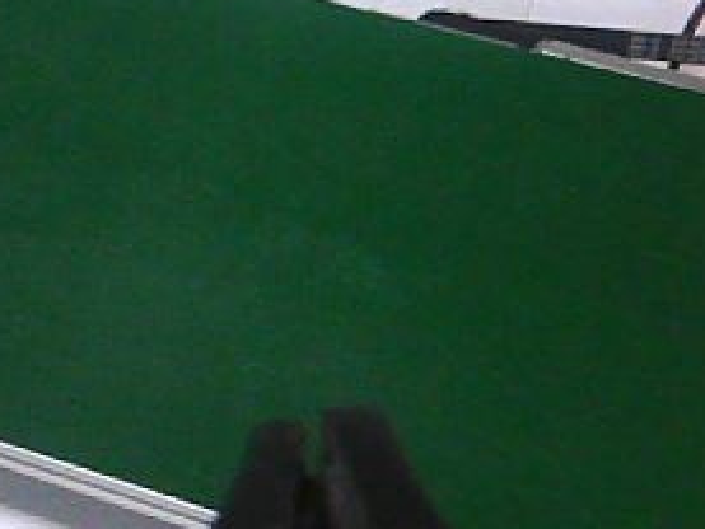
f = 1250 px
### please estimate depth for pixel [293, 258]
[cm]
31.8

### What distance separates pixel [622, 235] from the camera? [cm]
32.3

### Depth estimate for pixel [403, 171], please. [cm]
32.9

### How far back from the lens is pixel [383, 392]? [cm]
30.3

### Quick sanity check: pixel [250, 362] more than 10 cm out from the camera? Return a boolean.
True

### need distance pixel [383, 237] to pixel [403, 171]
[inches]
0.8

